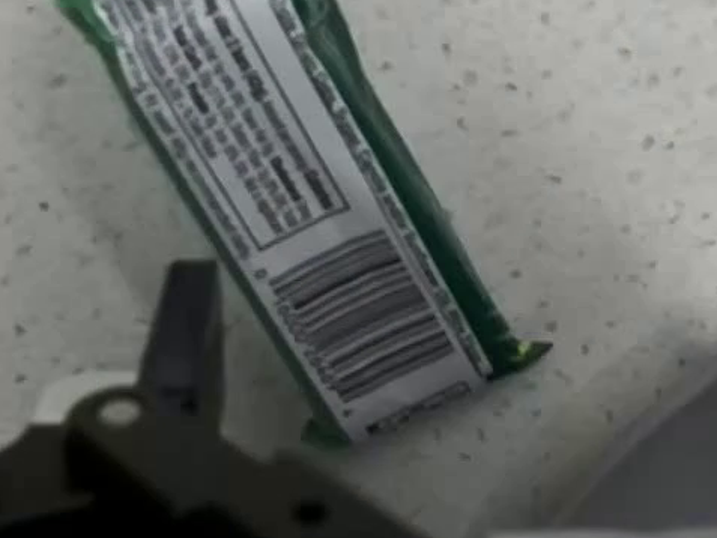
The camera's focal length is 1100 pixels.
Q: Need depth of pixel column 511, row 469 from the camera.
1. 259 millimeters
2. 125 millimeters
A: 1
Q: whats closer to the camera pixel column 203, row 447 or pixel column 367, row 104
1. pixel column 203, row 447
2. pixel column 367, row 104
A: 1
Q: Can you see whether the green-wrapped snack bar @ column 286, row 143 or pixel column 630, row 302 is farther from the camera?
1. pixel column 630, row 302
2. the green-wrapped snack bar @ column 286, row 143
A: 1
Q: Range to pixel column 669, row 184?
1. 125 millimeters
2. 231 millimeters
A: 2
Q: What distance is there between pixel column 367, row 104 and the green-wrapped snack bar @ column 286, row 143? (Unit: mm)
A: 19 millimeters
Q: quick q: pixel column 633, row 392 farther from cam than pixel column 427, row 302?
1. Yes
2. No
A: 1
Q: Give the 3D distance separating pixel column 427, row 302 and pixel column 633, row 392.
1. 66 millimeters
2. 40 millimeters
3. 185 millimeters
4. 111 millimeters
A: 1
